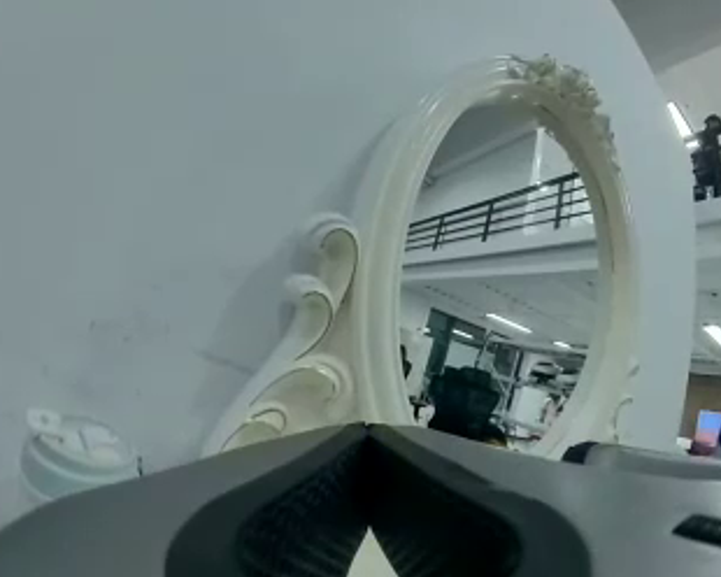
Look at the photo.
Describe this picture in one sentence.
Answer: An ornate cream-coloured oval mirror stands by a pale wall, reflecting an indoor space with a railed upper level, while a dark gripper fills the bottom of the view.
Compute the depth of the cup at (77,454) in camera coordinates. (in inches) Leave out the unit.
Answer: 7.7
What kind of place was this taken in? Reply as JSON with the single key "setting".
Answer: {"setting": "indoor office or workshop space"}
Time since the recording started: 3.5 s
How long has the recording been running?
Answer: 3.5 seconds
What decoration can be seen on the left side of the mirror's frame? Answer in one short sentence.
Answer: It has carved, curling scrolls.
